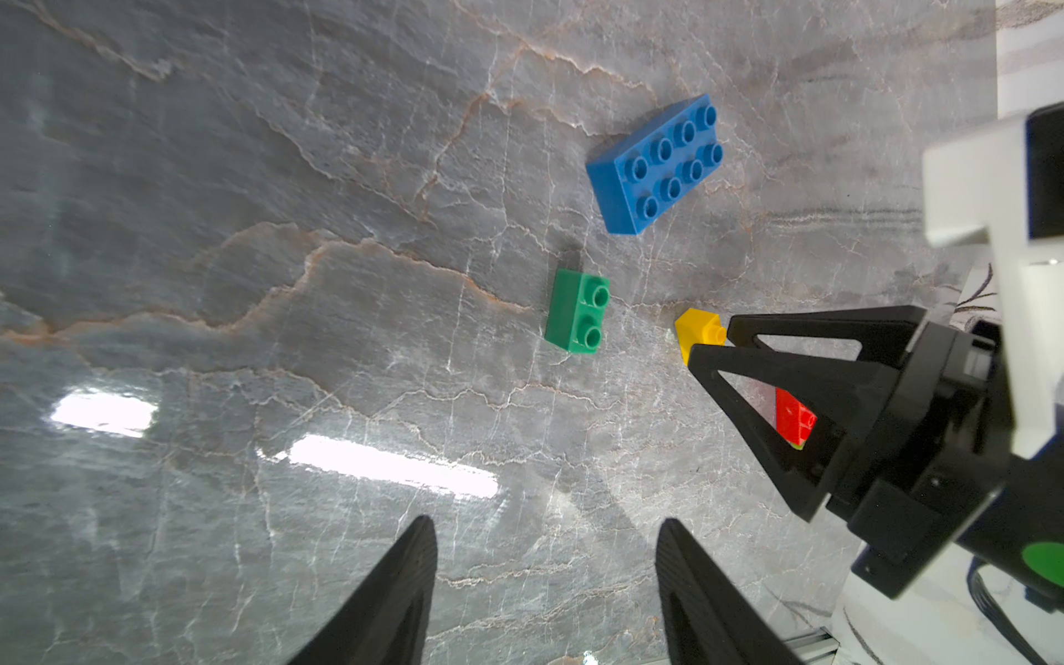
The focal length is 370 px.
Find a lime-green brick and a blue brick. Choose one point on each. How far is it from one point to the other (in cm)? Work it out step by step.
Lime-green brick: pixel (582, 292), depth: about 15.2 cm
Blue brick: pixel (644, 174), depth: about 15.2 cm
Offset across the image: about 5.2 cm
Depth offset = 15.2 - 15.2 = 0.0 cm
Straight-line distance = sqrt(offset across the image^2 + depth offset^2) = sqrt(5.2^2 + 0.0^2) = 5.2 cm
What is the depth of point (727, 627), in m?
0.06
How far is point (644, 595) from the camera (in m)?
0.26
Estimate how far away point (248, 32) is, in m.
0.10
